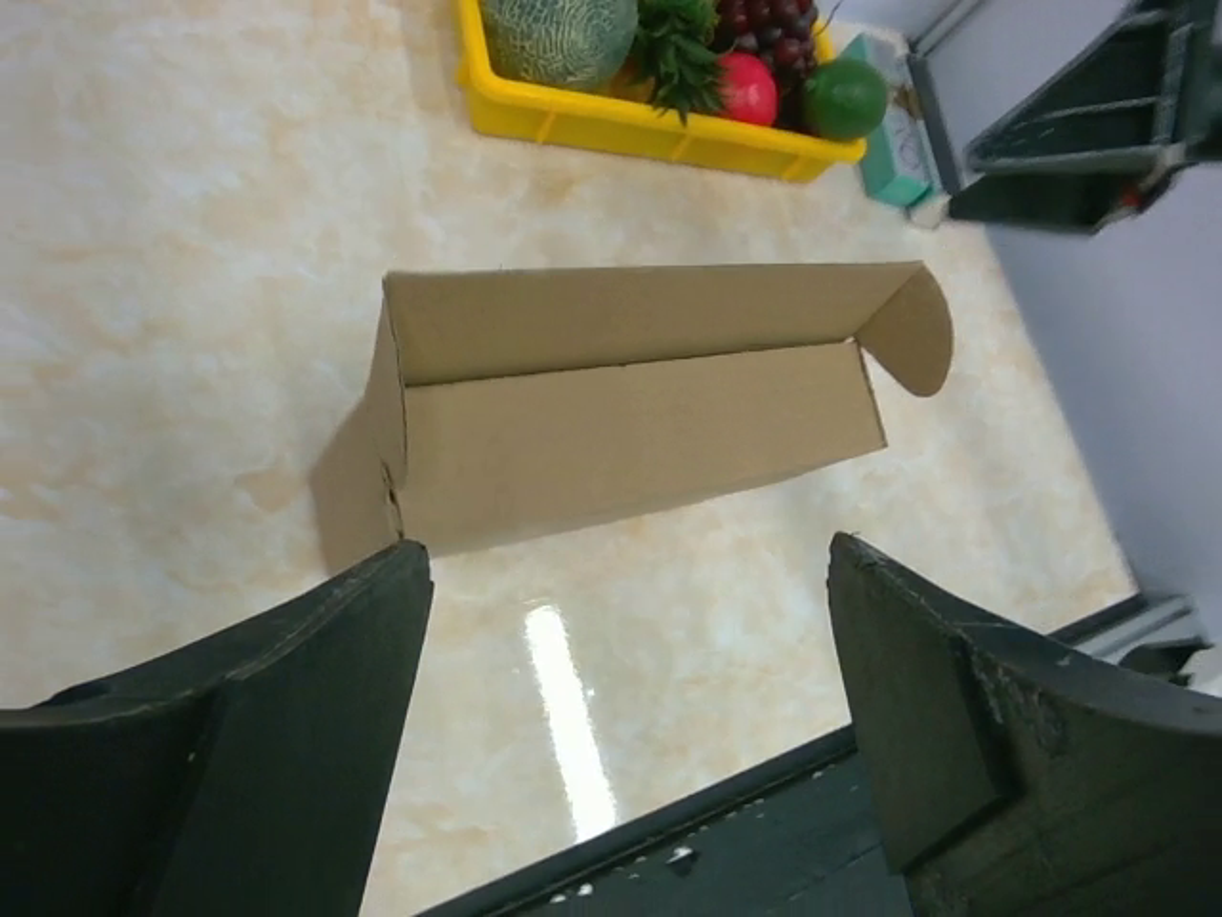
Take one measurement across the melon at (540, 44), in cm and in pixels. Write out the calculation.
Actual span ≈ 10.4 cm
Opposite edges: (487, 44), (631, 44)
Span in the image = 631 - 487 = 144 px
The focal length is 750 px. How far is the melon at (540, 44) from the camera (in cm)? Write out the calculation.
Distance from the camera = focal length · actual span / span in the image = 750 · 10.4 / 144 = 54.2 cm
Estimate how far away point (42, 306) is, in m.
0.400
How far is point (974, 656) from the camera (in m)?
0.086
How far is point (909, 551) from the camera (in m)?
0.636
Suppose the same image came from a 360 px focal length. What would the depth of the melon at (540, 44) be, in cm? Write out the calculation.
Distance from the camera = focal length · actual span / span in the image = 360 · 10.4 / 144 = 26.0 cm
